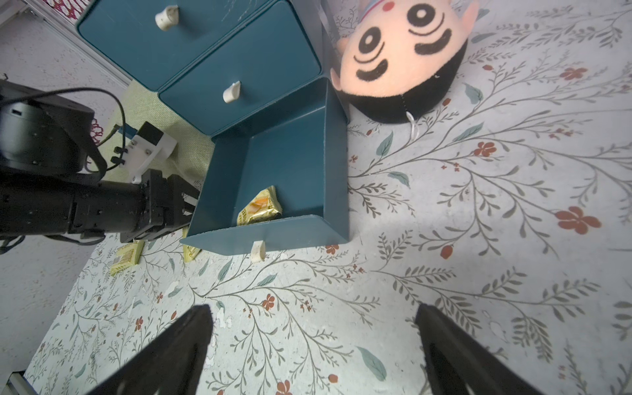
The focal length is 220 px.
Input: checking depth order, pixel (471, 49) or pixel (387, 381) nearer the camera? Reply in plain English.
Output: That would be pixel (387, 381).
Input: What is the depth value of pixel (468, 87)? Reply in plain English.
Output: 23.3 centimetres, roughly.
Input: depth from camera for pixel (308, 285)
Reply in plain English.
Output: Maybe 22.5 centimetres.
